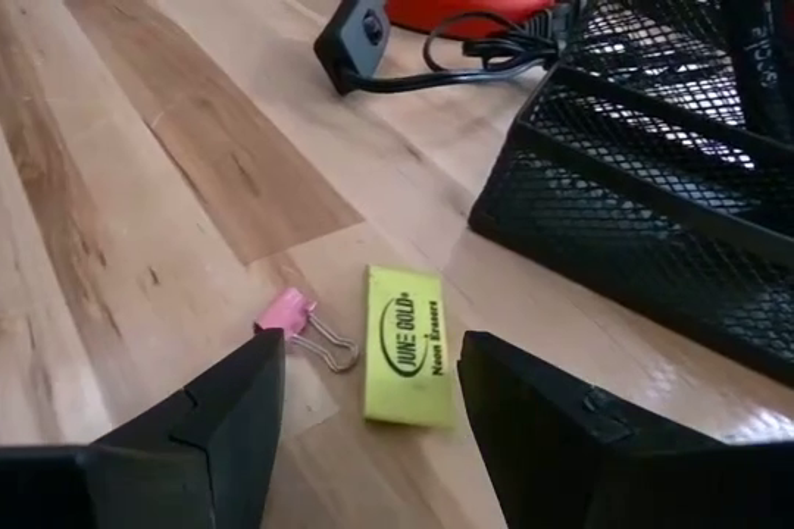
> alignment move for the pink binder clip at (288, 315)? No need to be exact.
left by 2 cm; up by 0 cm
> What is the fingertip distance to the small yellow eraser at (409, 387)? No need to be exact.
~1 cm
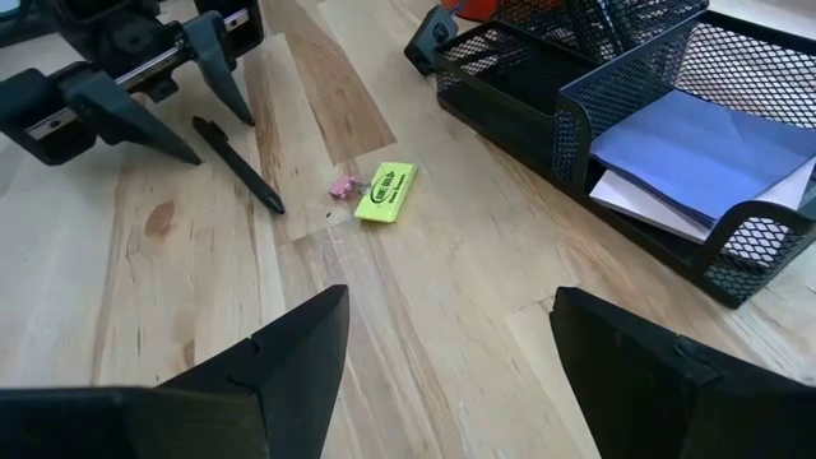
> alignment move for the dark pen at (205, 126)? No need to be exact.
left by 16 cm; up by 2 cm
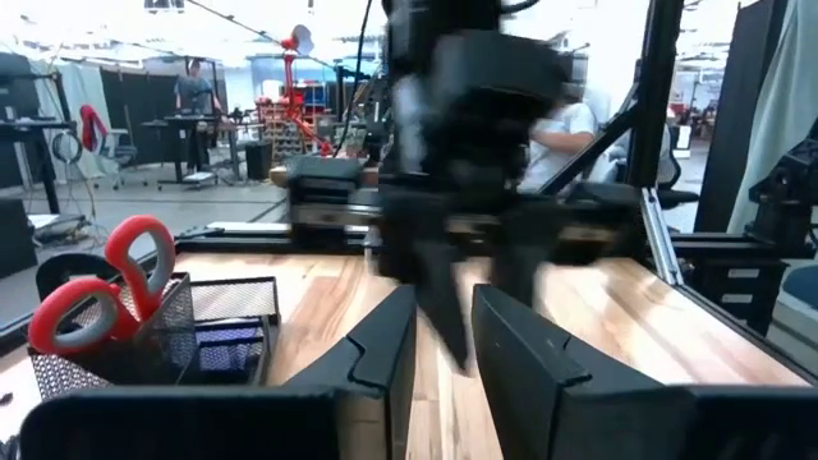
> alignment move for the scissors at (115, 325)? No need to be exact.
left by 17 cm; down by 6 cm
